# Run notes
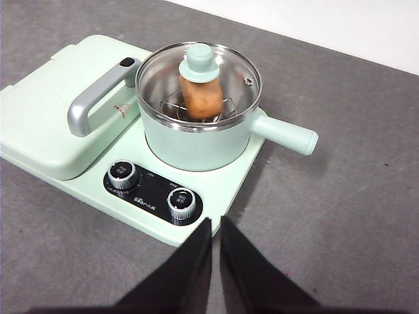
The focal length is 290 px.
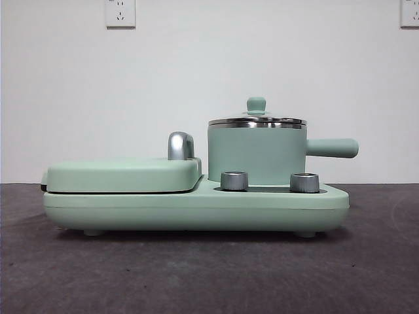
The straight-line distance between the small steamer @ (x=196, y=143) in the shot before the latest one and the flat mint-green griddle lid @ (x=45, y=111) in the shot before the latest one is 21.5 cm.
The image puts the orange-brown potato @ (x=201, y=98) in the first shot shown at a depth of 36.8 cm.
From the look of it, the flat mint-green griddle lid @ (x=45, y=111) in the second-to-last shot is 39.6 cm from the camera.
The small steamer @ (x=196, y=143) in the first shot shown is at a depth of 34.5 cm.
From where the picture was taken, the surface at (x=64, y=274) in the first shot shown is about 35.8 cm away.
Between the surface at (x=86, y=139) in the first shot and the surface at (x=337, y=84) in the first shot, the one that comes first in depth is the surface at (x=86, y=139) in the first shot.
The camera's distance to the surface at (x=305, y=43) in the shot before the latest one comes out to 69.5 cm.
